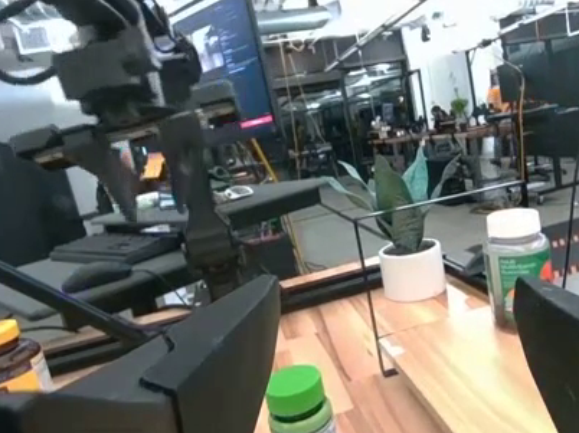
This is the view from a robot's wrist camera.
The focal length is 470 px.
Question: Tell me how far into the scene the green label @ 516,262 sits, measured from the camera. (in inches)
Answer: 17.5 inches

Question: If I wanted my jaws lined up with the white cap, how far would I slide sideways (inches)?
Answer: right 5.3 inches

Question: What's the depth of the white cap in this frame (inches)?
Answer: 17.6 inches

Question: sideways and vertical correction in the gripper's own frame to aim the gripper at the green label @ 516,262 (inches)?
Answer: right 5.4 inches / down 5.7 inches

